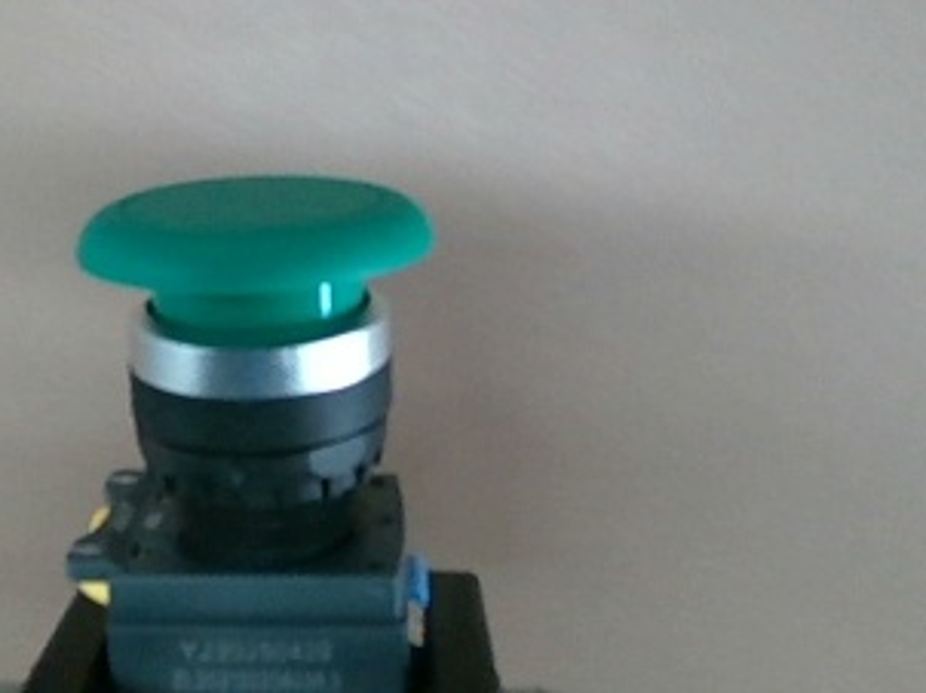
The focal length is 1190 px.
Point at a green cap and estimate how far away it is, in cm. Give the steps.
Position in the image: (246, 259)
Edges: (81, 260), (412, 260)
Size in the image = 412 - 81 = 331 px
Real size: about 3.7 cm
Depth = focal length * real size / size in the image = 1190 * 3.7 / 331 = 13.3 cm
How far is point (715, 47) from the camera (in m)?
0.297
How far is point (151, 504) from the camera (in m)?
0.142
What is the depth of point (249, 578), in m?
0.127
